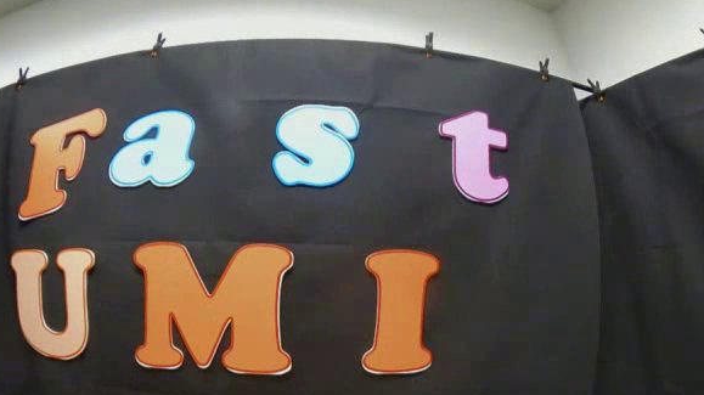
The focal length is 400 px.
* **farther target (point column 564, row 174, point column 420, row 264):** point column 564, row 174
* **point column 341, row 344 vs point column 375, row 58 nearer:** point column 341, row 344
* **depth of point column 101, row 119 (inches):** 35.7
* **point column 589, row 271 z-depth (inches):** 34.7
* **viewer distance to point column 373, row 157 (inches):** 36.1
